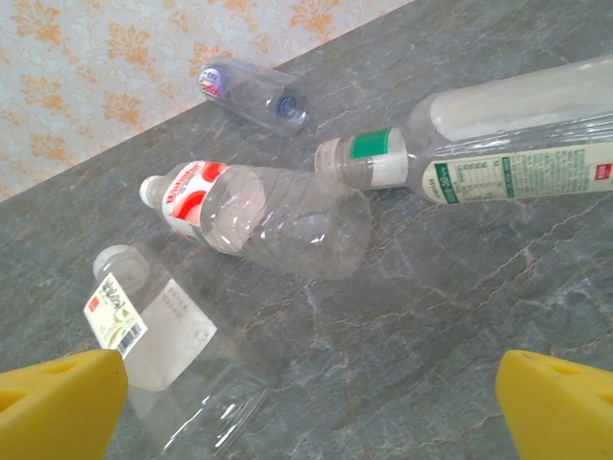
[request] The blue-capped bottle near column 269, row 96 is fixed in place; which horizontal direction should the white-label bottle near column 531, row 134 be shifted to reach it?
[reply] left
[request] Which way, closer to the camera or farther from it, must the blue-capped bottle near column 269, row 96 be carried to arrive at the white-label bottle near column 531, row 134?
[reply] closer
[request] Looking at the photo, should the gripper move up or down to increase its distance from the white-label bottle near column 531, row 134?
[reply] down
